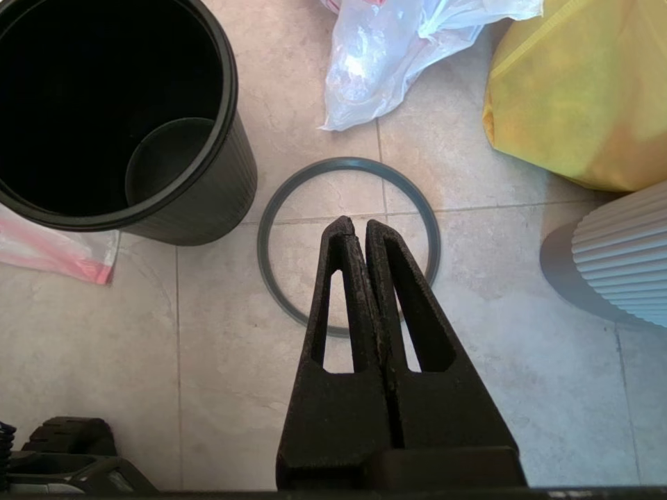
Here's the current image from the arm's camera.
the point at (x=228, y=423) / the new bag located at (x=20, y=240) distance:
375 millimeters.
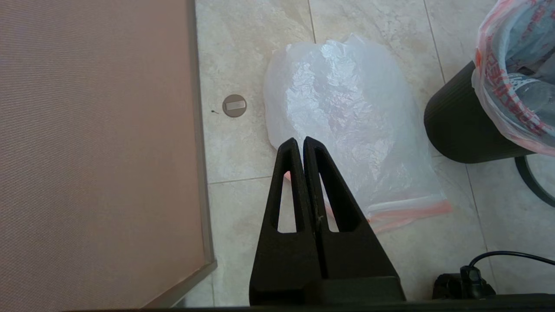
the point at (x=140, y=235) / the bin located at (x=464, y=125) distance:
562 millimeters.
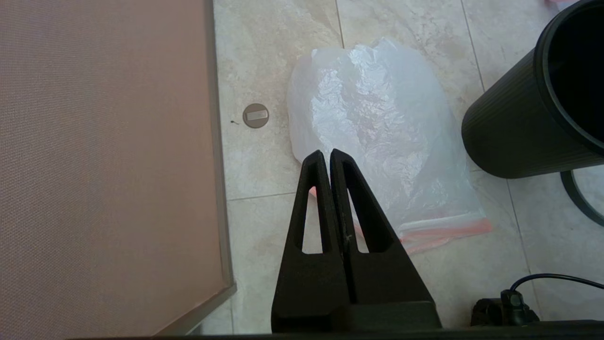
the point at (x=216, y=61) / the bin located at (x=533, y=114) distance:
628 millimeters.
